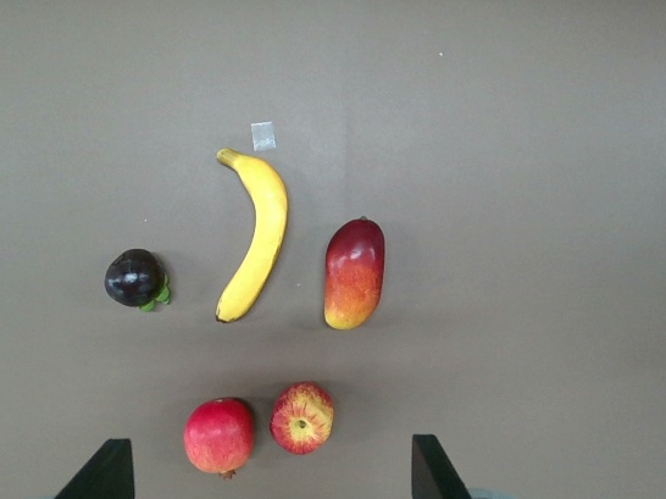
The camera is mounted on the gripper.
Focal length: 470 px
Cutting the photo along a vertical line between the dark purple fruit at <137, 281> and the yellow banana at <261, 181>, which half, left or right, would the dark purple fruit at <137, 281> end up in? Answer in JSON.

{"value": "left"}

If you stuck a marker halfway between the dark purple fruit at <137, 281> and the yellow banana at <261, 181>, which side of the marker would the yellow banana at <261, 181> be on, right or left? Answer in JSON.

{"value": "right"}

Cutting away the image from the bottom up, is the dark purple fruit at <137, 281> gone before the apple at <303, 416>? Answer in JSON.

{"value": "no"}

